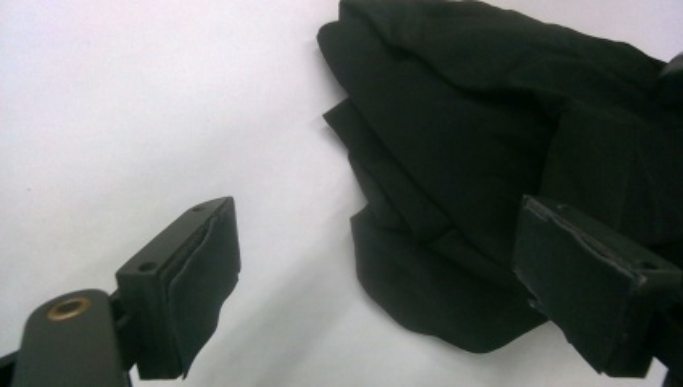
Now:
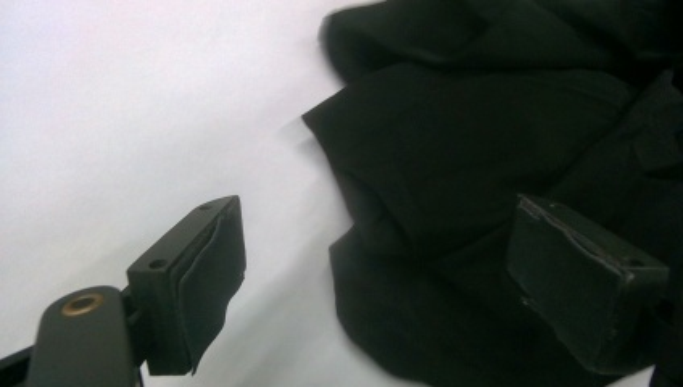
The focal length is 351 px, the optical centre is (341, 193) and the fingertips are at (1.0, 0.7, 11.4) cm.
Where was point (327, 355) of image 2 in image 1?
[350, 312]
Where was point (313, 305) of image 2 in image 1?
[337, 268]
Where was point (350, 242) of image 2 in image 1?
[366, 217]
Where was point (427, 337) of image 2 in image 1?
[438, 297]
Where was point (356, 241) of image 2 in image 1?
[371, 216]
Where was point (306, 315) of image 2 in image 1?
[331, 276]
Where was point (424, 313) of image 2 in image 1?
[436, 277]
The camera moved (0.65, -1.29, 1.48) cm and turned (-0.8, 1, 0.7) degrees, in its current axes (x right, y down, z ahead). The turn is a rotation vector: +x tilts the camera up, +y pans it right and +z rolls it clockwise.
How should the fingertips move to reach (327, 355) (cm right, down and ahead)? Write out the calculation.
Same point in image 1: (350, 312)
Lens distortion: small
Without the rotation = (350, 312) rotated by (0.8, -1, -0.7) degrees = (345, 306)
Shift in y = 306 − 355 = -49 px
Pixels from centre = 306 − 193 = 113 px
Depth = (focal length × move down − pixels from centre × move ahead) / shift = (351 × (-1.29) − 113 × 1.48) / (-49) = (-452.79 − 167.24) / (-49) = -620.03 / (-49) = 12.7 cm
Right of the camera = (x − centre x) × depth / focal length = (327 − 341) × 12.7 / 351 = -0.5 cm
Down from the camera = (y − centre y) × depth / focal length = (355 − 193) × 12.7 / 351 = 5.9 cm
Offset = (right, down, depth) − fingertips = (-0.5, 5.9, 12.7) − (1.0, 0.7, 11.4) = (-1.5, 5.2, 1.3) cm
Would the fingertips close on that exact spot? no
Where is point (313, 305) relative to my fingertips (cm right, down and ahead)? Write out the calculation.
Same point in image 1: (337, 268)
Lens distortion: small
Without the rotation = (337, 268) rotated by (0.8, -1, -0.7) degrees = (332, 263)
Shift in y = 263 − 305 = -42 px
Pixels from centre = 263 − 193 = 70 px
Depth = (focal length × move down − pixels from centre × move ahead) / shift = (351 × (-1.29) − 70 × 1.48) / (-42) = (-452.79 − 103.6) / (-42) = -556.39 / (-42) = 13.2 cm
Right of the camera = (x − centre x) × depth / focal length = (313 − 341) × 13.2 / 351 = -1.1 cm
Down from the camera = (y − centre y) × depth / focal length = (305 − 193) × 13.2 / 351 = 4.2 cm
Offset = (right, down, depth) − fingertips = (-1.1, 4.2, 13.2) − (1.0, 0.7, 11.4) = (-2.1, 3.5, 1.8) cm
Would the fingertips close on that exact spot? no
